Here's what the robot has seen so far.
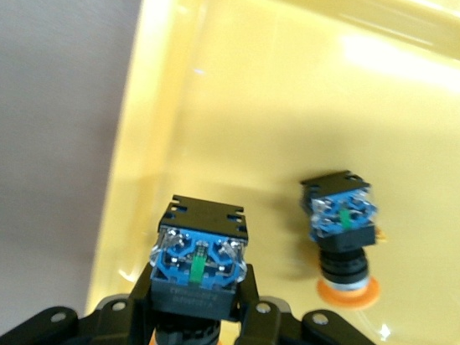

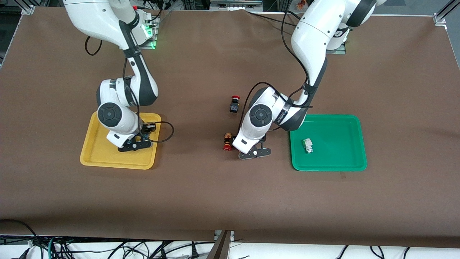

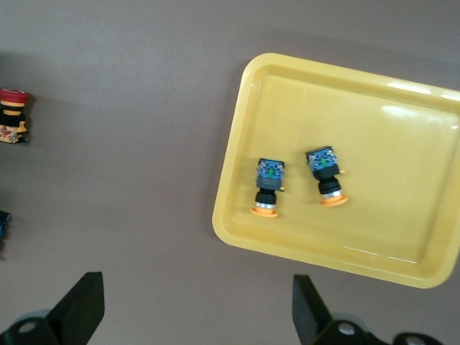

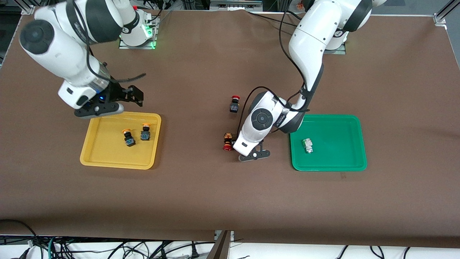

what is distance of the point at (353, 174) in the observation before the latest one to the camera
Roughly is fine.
454 millimeters
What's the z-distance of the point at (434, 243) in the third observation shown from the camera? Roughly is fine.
452 millimeters
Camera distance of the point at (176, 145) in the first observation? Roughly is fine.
190 millimeters
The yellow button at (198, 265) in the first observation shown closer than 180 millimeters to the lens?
yes
